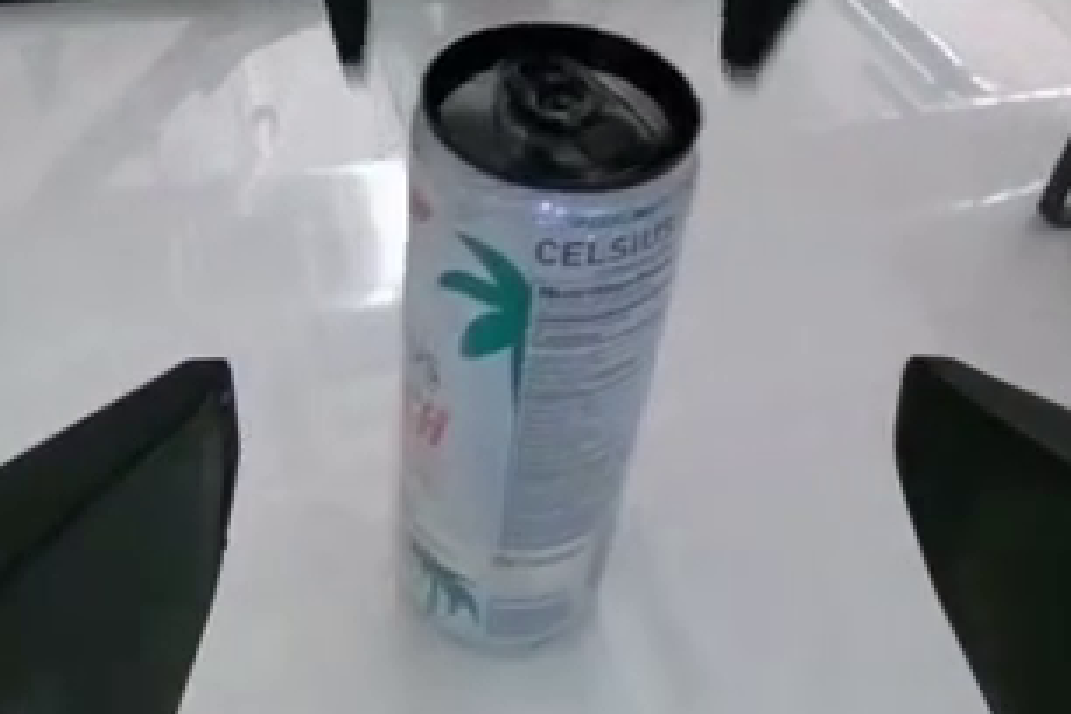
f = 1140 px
would the can at <558, 120> be more than 1 in across
yes
